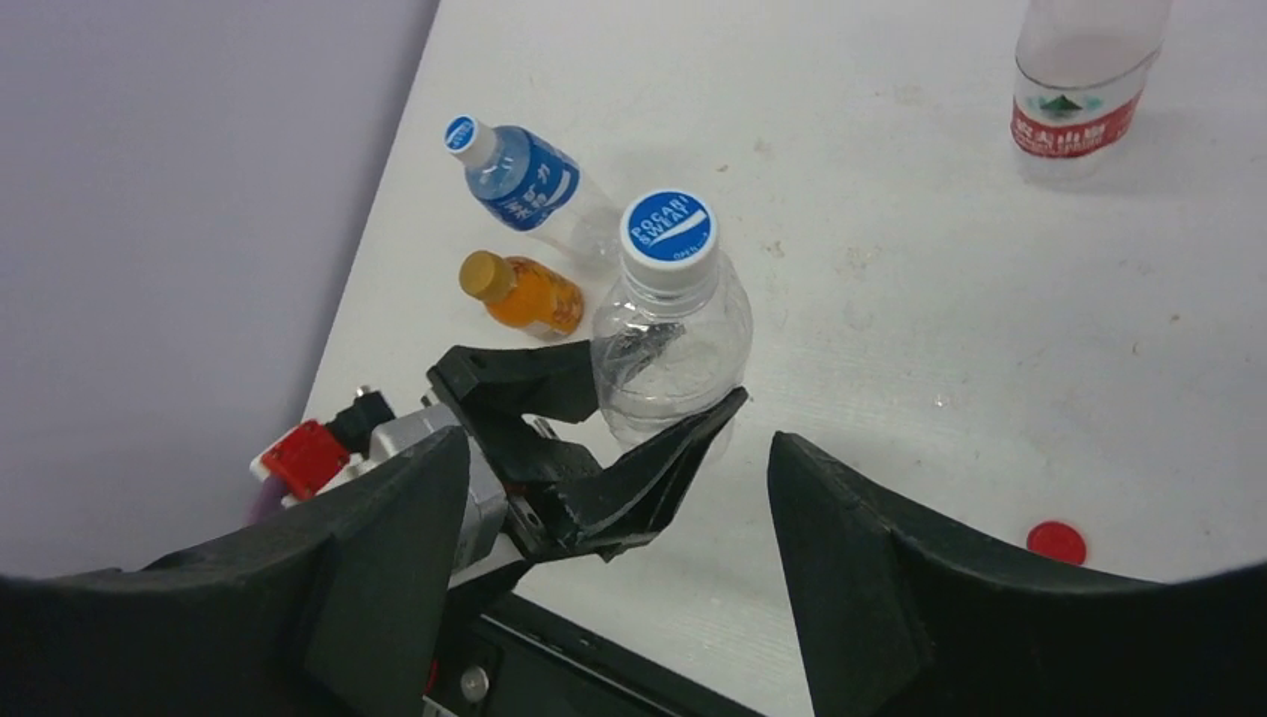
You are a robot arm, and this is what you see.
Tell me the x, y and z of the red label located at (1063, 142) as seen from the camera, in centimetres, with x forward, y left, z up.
(39.8, -26.9, 13.3)
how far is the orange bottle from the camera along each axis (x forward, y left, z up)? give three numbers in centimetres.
(55.7, 8.5, 5.1)
